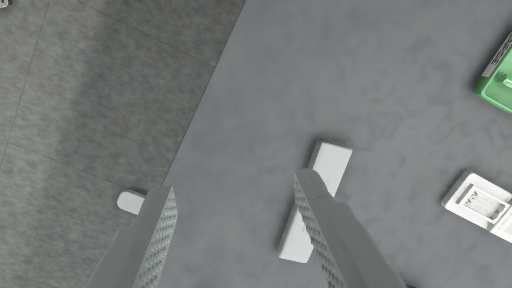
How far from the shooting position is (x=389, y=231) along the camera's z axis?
0.443 m

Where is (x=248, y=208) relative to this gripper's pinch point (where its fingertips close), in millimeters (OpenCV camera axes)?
(1, 54, 253)

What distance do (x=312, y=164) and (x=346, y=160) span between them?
0.038m

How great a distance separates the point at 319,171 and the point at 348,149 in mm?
40

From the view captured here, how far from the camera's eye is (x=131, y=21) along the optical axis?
1.006 m

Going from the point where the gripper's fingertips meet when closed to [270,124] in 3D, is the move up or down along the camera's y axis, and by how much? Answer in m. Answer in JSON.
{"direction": "up", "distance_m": 0.045}

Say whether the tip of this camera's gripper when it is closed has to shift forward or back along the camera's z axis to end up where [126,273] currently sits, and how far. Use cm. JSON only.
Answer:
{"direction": "back", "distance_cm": 6.4}

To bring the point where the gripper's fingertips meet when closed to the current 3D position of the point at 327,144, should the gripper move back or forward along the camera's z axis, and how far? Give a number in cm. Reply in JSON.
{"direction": "forward", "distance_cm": 21.2}

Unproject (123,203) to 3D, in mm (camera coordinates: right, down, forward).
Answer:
(-445, 200, 1163)

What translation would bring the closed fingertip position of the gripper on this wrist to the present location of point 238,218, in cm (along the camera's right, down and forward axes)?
(-1.2, 6.7, 25.6)

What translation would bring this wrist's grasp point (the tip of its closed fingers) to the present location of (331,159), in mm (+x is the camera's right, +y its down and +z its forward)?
(94, -6, 218)

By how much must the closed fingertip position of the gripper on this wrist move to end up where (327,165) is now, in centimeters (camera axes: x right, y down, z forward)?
(9.0, 0.0, 22.0)

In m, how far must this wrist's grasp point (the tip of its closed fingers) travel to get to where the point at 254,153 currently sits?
0.230

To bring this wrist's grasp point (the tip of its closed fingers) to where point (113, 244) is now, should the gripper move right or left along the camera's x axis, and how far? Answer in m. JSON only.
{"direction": "left", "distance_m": 0.038}

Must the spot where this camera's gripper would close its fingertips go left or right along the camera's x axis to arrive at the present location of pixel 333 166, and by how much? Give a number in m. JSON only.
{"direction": "right", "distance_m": 0.097}

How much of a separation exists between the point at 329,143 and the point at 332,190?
0.057m

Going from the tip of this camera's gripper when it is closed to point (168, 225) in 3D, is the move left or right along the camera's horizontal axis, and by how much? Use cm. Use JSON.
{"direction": "left", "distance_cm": 2.7}

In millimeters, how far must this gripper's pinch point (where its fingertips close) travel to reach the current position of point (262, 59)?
225

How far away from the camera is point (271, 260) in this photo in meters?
0.446

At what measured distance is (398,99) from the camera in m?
0.385
